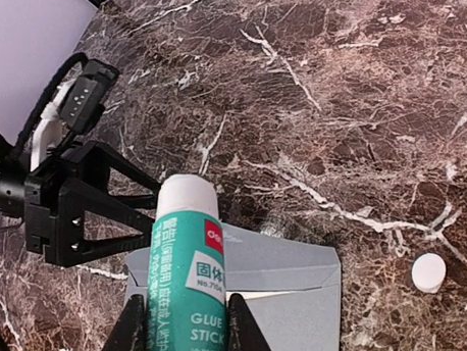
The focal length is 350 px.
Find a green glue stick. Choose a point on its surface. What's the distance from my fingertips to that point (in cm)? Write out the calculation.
Where the fingertips would meet: at (185, 308), depth ≈ 9.4 cm
Green glue stick: at (186, 327), depth ≈ 7.5 cm
Forward = object depth - fingertip depth = 7.5 - 9.4 = -1.9 cm
Right of the fingertips ≈ 0.0 cm
Down from the fingertips ≈ -0.5 cm
Total distance = √(forward² + right² + down²) = √((-1.9)² + 0.0² + (-0.5)²) = 2.0 cm
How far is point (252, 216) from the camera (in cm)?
29.9
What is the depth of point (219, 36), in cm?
44.6
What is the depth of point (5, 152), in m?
0.264
